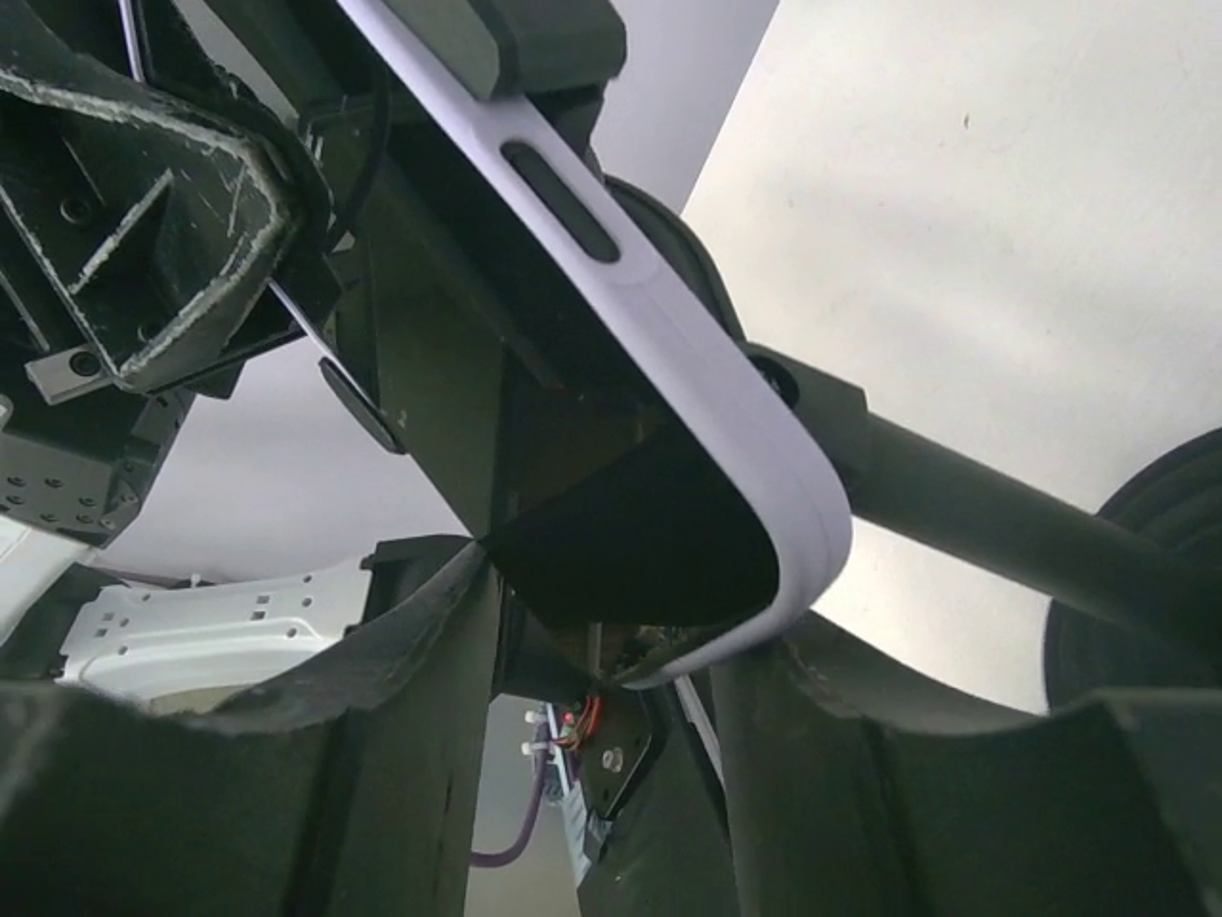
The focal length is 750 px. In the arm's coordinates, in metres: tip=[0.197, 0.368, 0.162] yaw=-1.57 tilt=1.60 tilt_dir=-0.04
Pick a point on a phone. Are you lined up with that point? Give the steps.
Phone: at (697, 520)
Going straight down, the gripper lands at: (1071, 695)
Gap right in the picture ≈ 0.053 m (measured in the arm's xy plane; from this camera angle, the point appears left of the landing spot)
Gap up in the picture ≈ -0.033 m (measured in the arm's xy plane; from this camera angle, the point appears above the landing spot)
Picture right, in the arm's axes = (cos(yaw), sin(yaw)) = (cos(-1.57), sin(-1.57)) = (0.001, -1.000)
Picture up, in the arm's axes = (-sin(yaw), cos(yaw)) = (1.000, 0.001)
Move = gap right * picture right + gap up * picture up = 0.053 * (0.001, -1.000) + (-0.033) * (1.000, 0.001) = (-0.033, -0.053) m
New position = tip + move = (0.197, 0.368) + (-0.033, -0.053) = (0.164, 0.315) m
Length of the move = sqrt((-0.033)^2 + (-0.053)^2) = 0.062 m
Lined up (within 0.02 m)? 0.062 >= 0.02, so no
